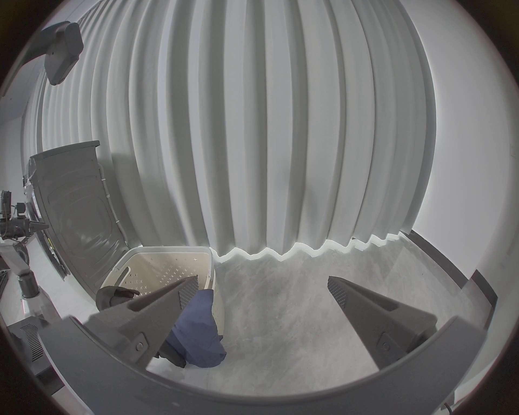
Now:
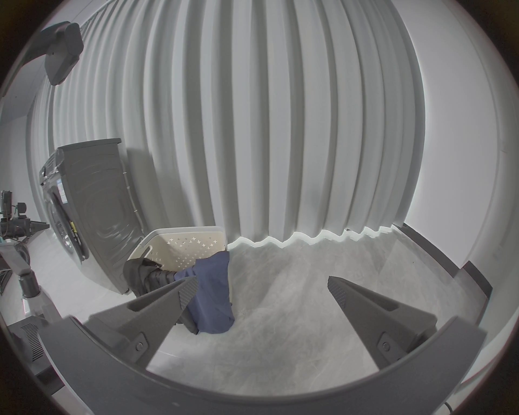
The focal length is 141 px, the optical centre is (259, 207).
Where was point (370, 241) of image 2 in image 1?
[377, 251]
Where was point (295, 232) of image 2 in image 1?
[296, 243]
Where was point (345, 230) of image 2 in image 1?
[351, 239]
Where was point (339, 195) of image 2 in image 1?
[347, 202]
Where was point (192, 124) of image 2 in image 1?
[176, 121]
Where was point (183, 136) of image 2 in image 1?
[166, 135]
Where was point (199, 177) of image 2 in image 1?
[185, 183]
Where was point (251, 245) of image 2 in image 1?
[247, 258]
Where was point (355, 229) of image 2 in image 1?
[362, 238]
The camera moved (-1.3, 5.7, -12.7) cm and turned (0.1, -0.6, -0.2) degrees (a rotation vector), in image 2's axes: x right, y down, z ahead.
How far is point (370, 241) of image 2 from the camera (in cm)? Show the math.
Match in image 1: (377, 251)
Lens distortion: too large to triangulate
Estimated depth ≈ 95.0 cm
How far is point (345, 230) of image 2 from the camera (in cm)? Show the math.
Match in image 1: (351, 239)
Lens distortion: too large to triangulate
Estimated depth ≈ 105.9 cm
